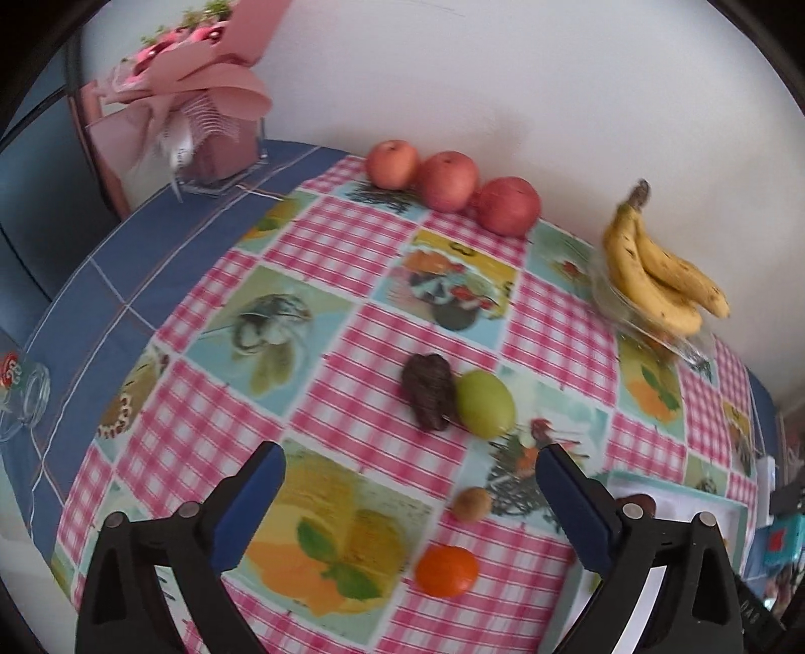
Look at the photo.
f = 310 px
the green fruit near (484,403), width
In millimeters, please. Format: JSON Answer: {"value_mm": 37}
